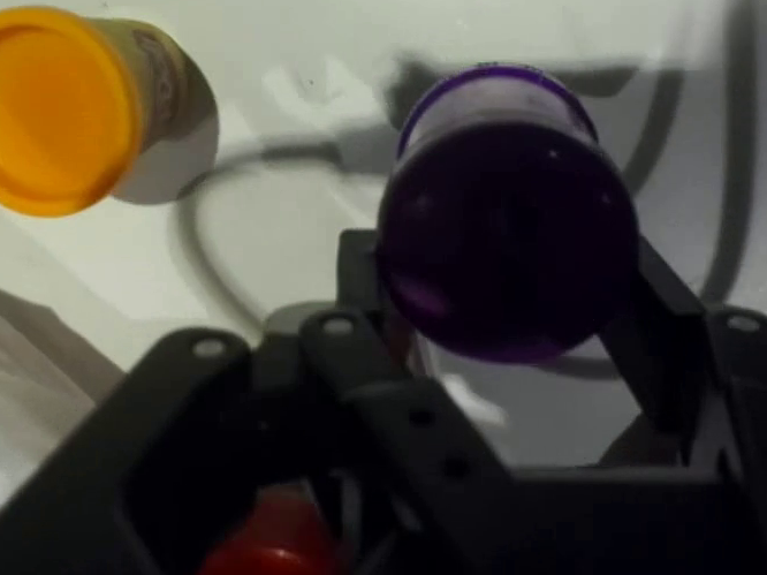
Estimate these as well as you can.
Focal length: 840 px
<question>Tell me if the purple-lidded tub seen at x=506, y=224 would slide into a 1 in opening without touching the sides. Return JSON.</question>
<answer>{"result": false}</answer>
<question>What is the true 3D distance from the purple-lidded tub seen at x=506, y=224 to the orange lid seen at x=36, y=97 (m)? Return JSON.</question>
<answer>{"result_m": 0.122}</answer>
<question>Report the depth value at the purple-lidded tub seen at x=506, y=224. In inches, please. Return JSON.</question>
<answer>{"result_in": 5.6}</answer>
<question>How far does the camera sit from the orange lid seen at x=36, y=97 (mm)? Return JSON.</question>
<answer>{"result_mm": 205}</answer>
